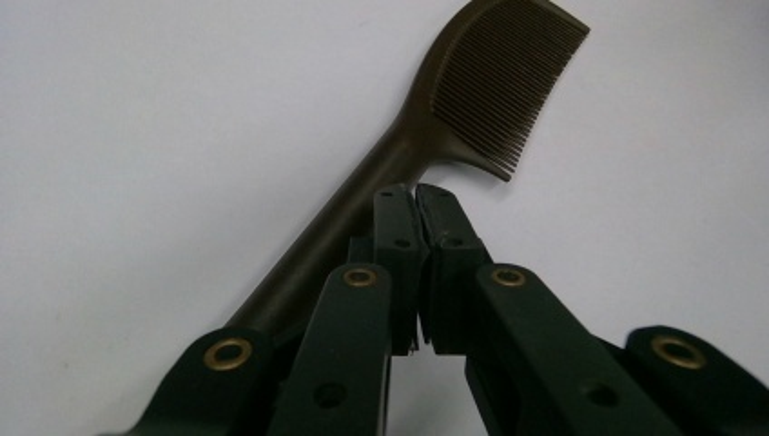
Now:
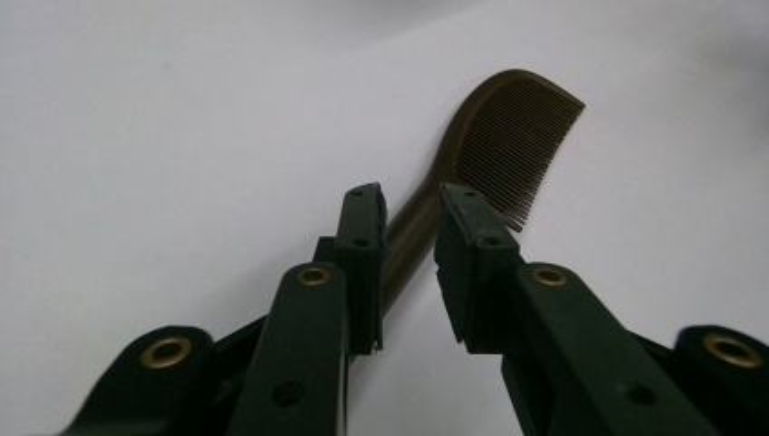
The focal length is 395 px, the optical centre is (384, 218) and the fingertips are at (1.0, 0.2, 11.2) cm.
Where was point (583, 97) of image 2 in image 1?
[587, 19]
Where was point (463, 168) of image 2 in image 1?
[442, 106]
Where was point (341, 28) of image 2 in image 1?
out of view
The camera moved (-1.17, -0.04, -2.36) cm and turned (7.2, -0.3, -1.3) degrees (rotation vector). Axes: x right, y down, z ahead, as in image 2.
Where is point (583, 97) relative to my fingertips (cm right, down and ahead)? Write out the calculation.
Same point in image 1: (587, 19)
Lens distortion: small
Corrected for the turn = (587, 19) rotated by (-7.2, 0.3, 1.3) degrees = (583, 82)
Disparity in y = 82 - 97 = -15 px
Pixels from centre = 82 - 218 = -136 px
Depth = (focal length × move down - pixels from centre × move ahead) / disparity = (395 × (-0.04) - (-136) × (-2.36)) / (-15) = (-15.8 - 320.96) / (-15) = -336.76 / (-15) = 22.5 cm
Right of the camera = (x - centre x) × depth / focal length = (583 - 384) × 22.5 / 395 = 11.3 cm
Down from the camera = (y - centre y) × depth / focal length = (97 - 218) × 22.5 / 395 = -6.9 cm
From the fingertips = (right, down, depth) - fingertips = (11.3, -6.9, 22.5) - (1.0, 0.2, 11.2) = (10.3, -7.1, 11.3) cm
Between the fingers? no
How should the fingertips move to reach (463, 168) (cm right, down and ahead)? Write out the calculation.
Same point in image 1: (442, 106)
Lens distortion: small
Corrected for the turn = (442, 106) rotated by (-7.2, 0.3, 1.3) degrees = (444, 159)
Disparity in x = 444 - 463 = -19 px
Pixels from centre = 444 - 384 = 60 px
Depth = (focal length × move right - pixels from centre × move ahead) / disparity = (395 × (-1.17) - 60 × (-2.36)) / (-19) = (-462.15 - (-141.6)) / (-19) = -320.55 / (-19) = 16.9 cm
Right of the camera = (x - centre x) × depth / focal length = (463 - 384) × 16.9 / 395 = 3.4 cm
Down from the camera = (y - centre y) × depth / focal length = (168 - 218) × 16.9 / 395 = -2.1 cm
From the fingertips = (right, down, depth) - fingertips = (3.4, -2.1, 16.9) - (1.0, 0.2, 11.2) = (2.4, -2.3, 5.7) cm
Between the fingers? no
